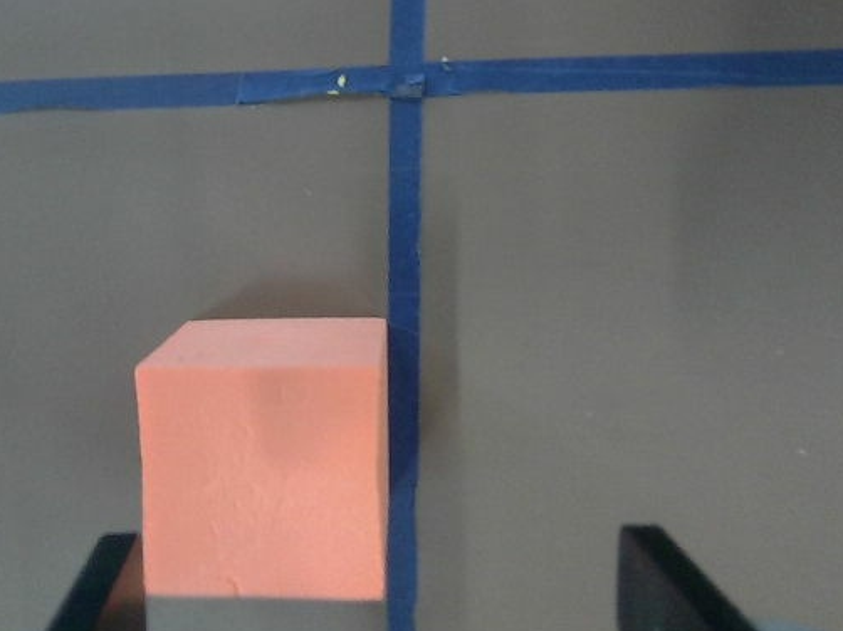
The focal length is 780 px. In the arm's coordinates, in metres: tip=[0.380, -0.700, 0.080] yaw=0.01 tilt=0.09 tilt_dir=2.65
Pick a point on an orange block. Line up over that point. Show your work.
Orange block: at (266, 457)
Where the gripper would land: (376, 503)
Offset right in the picture ≈ -0.026 m
Offset up in the picture ≈ 0.011 m
Picture right, in the arm's axes = (cos(yaw), sin(yaw)) = (cos(0.01), sin(0.01)) = (1.000, 0.010)
Picture up, in the arm's axes = (-sin(yaw), cos(yaw)) = (-0.010, 1.000)
Move = offset right × picture right + offset up × picture up = -0.026 × (1.000, 0.010) + 0.011 × (-0.010, 1.000) = (-0.026, 0.011) m
Goal = tip + move = (0.380, -0.700) + (-0.026, 0.011) = (0.354, -0.689) m
Length of the move = √((-0.026)² + 0.011²) = 0.028 m
Lined up before moving (within 0.02 m)? 0.028 ≥ 0.02, so no
